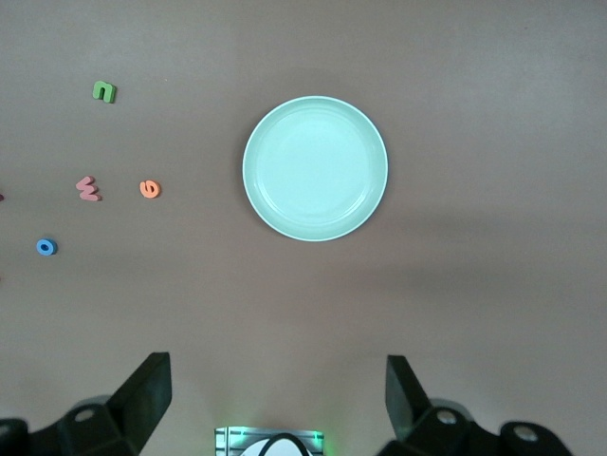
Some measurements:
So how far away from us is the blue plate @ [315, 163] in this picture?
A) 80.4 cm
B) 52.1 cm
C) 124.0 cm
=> B
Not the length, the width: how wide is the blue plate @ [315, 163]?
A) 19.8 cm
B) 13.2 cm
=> A
